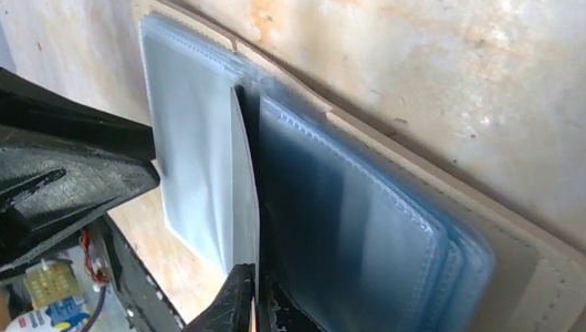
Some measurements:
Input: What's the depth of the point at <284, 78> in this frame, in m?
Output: approx. 0.12m
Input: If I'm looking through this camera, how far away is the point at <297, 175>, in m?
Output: approx. 0.12m
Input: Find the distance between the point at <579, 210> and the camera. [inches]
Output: approx. 3in
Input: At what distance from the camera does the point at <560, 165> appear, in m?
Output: approx. 0.07m
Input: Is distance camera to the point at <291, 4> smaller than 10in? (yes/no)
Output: yes
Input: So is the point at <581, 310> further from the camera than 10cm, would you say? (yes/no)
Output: no
